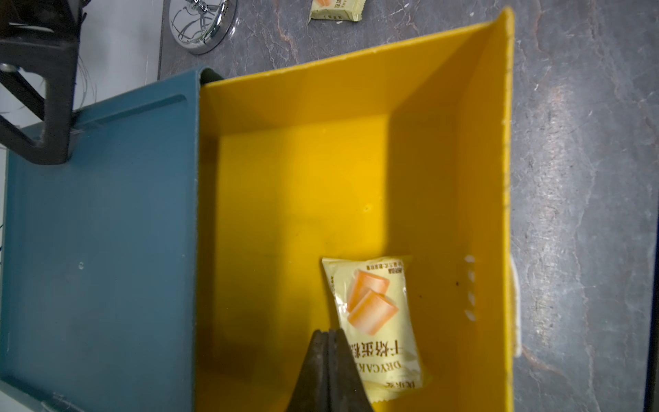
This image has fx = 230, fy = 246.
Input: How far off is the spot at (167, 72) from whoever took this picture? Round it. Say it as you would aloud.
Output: eighteen inches
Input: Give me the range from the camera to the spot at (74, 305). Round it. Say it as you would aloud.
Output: six inches
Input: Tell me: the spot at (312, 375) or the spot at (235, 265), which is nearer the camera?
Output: the spot at (312, 375)
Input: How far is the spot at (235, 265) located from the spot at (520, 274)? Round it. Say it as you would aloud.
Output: eleven inches
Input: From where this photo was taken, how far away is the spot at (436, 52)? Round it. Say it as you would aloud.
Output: four inches
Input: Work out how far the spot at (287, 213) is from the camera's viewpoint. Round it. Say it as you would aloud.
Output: six inches
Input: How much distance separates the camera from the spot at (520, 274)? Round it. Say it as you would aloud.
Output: ten inches
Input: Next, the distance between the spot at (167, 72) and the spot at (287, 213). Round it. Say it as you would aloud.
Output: nineteen inches
